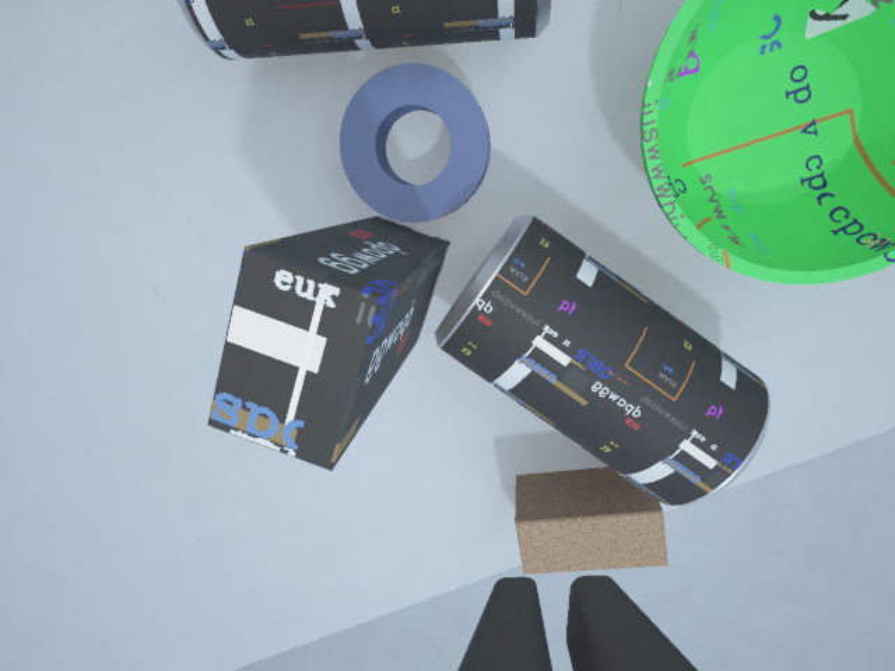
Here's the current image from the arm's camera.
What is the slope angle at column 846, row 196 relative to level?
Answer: About 51°
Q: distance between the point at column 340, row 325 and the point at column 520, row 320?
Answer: About 78 millimeters
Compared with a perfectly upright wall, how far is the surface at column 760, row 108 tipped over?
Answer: About 90°
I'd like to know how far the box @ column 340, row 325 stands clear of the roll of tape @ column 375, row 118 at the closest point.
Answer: About 3 millimeters
